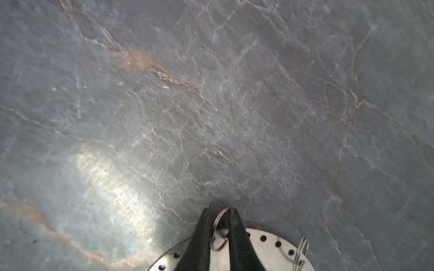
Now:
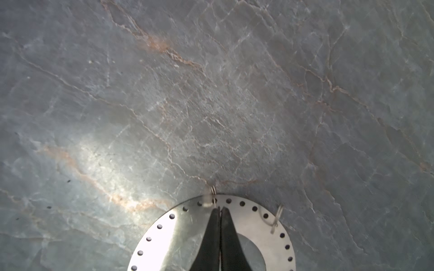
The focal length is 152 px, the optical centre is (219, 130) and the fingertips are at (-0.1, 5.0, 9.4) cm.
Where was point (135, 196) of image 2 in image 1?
[120, 253]
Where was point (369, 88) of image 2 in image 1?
[401, 99]
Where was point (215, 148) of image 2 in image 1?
[219, 187]
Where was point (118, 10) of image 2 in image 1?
[87, 21]
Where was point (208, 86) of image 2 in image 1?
[207, 110]
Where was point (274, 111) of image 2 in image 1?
[289, 135]
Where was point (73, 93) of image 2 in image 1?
[35, 130]
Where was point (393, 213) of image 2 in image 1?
[431, 246]
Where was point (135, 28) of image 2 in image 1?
[110, 42]
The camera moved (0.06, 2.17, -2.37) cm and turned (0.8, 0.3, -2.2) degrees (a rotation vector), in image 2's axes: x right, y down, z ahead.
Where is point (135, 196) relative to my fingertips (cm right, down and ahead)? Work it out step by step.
Match in image 1: (120, 253)
Lens distortion: small
Without the rotation = (120, 253) rotated by (-0.8, -0.3, 2.2) degrees = (113, 253)
Parallax in y = 253 - 196 = 57 px
Pixels from centre = 253 - 130 = 123 px
Depth = (focal length * move down - pixels from centre * move ahead) / parallax = (152 * 2.17 - 123 * (-2.37)) / 57 = (329.84 - (-291.51)) / 57 = 621.35 / 57 = 10.9 cm
Right of the camera: about -6.0 cm
Down from the camera: about 4.4 cm
Offset = (right, down, depth) - fingertips = (-6.0, 4.4, 10.9) - (-0.1, 5.0, 9.4) = (-5.9, -0.6, 1.5) cm
Would the fingertips close on that exact spot? no
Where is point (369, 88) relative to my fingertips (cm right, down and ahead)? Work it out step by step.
Match in image 1: (401, 99)
Lens distortion: small
Without the rotation = (401, 99) rotated by (-0.8, -0.3, 2.2) degrees = (400, 108)
Parallax in x = 400 - 369 = 31 px
Pixels from centre = 400 - 219 = 181 px
Depth = (focal length * move right - pixels from centre * move ahead) / parallax = (152 * 0.06 - 181 * (-2.37)) / 31 = (9.12 - (-428.97)) / 31 = 438.09 / 31 = 14.1 cm
Right of the camera: about 13.9 cm
Down from the camera: about -3.7 cm
Offset = (right, down, depth) - fingertips = (13.9, -3.7, 14.1) - (-0.1, 5.0, 9.4) = (14.0, -8.7, 4.7) cm
Would the fingertips close on that exact spot? no
